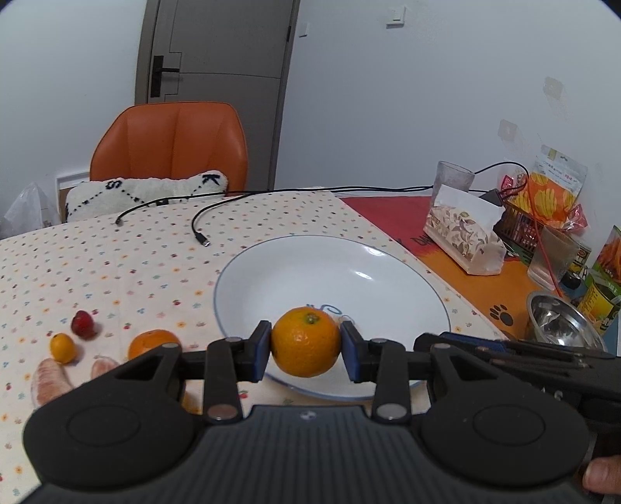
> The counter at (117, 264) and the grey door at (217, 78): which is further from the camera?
Looking at the counter at (117, 264) and the grey door at (217, 78), the one further back is the grey door.
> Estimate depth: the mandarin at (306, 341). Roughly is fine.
The range from the camera to the mandarin at (306, 341) is 13 cm.
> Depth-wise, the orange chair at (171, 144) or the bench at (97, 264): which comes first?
Between the orange chair at (171, 144) and the bench at (97, 264), the one more in the foreground is the bench.
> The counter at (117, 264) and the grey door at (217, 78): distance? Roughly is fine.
The direct distance between the counter at (117, 264) and the grey door at (217, 78) works out to 147 cm.
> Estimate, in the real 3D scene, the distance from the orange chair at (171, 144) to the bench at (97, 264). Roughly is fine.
The direct distance between the orange chair at (171, 144) and the bench at (97, 264) works out to 58 cm.
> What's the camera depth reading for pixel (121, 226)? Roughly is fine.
From where the picture was taken, pixel (121, 226) is about 36 cm away.
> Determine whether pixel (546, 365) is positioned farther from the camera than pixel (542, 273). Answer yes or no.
No
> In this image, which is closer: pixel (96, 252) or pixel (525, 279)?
Depth-wise, of pixel (96, 252) and pixel (525, 279), the nearer is pixel (96, 252).
